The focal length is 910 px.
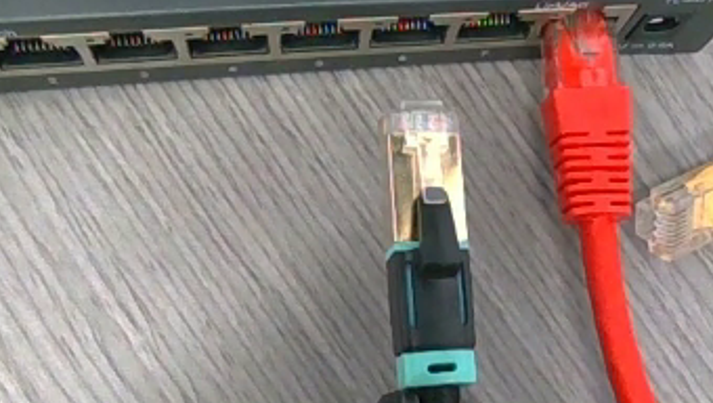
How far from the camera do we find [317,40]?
0.154m

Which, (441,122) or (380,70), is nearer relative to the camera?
(441,122)

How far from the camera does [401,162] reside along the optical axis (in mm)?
140

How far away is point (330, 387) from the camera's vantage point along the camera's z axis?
0.494ft

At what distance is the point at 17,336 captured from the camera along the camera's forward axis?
150 mm

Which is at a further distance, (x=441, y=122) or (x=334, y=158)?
(x=334, y=158)

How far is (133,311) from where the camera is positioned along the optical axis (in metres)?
0.152

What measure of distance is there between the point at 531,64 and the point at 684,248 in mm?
44

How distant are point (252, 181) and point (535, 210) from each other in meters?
0.050

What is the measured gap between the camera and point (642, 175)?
163mm

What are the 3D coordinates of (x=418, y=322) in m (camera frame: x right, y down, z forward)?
(0.009, 0.018, 0.133)

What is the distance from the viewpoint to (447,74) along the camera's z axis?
0.166 m

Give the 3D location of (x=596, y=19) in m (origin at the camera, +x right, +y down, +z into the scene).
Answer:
(0.040, -0.030, 0.151)

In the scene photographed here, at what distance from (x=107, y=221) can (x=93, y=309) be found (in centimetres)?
1.5

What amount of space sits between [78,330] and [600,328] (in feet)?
0.283

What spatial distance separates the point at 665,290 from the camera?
0.519 feet

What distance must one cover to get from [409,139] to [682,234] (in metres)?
0.047

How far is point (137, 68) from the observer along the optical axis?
0.155 m

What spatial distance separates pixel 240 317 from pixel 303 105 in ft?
0.126

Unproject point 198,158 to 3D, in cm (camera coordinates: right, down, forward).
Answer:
(-2.6, -0.7, 16.0)
